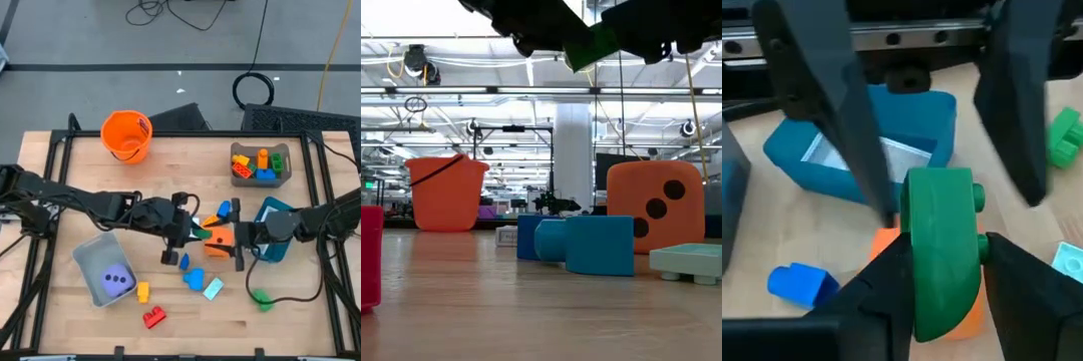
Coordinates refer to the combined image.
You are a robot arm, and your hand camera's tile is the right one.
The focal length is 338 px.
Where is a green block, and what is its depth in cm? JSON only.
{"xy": [941, 250], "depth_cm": 9.5}
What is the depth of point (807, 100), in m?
0.136
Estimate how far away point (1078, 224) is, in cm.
31.4
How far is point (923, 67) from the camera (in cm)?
15.4
